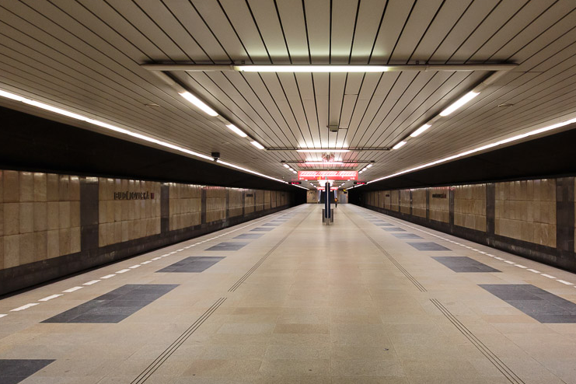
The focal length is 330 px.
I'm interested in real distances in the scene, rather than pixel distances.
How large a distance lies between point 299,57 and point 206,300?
14.5 ft

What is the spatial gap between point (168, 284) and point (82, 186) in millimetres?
3870

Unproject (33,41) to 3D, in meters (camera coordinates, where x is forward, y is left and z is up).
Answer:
(3.94, 2.60, 1.56)

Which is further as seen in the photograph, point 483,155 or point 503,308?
point 483,155

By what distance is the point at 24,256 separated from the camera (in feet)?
24.9

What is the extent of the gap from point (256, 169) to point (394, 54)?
14667 mm

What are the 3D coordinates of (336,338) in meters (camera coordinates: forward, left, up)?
(4.22, -0.67, -1.91)

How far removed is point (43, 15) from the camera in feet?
11.3

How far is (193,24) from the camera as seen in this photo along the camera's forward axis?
3.55m

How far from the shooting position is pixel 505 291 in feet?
20.2

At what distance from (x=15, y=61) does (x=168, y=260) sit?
713cm

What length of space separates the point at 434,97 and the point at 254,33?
3361 millimetres

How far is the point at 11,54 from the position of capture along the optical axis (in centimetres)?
424

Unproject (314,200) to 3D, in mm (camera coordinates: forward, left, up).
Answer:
(73544, -6578, -2154)

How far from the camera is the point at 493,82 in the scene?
180 inches

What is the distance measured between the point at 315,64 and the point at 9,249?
278 inches

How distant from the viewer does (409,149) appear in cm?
1130

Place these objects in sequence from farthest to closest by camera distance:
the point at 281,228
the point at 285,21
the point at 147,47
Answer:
the point at 281,228 > the point at 147,47 > the point at 285,21

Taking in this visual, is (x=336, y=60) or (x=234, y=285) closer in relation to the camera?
(x=336, y=60)

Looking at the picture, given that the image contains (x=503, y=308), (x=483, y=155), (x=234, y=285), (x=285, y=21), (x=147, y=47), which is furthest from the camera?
(x=483, y=155)

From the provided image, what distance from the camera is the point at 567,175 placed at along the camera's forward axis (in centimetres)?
812

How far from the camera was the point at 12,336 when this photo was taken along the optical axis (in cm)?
492
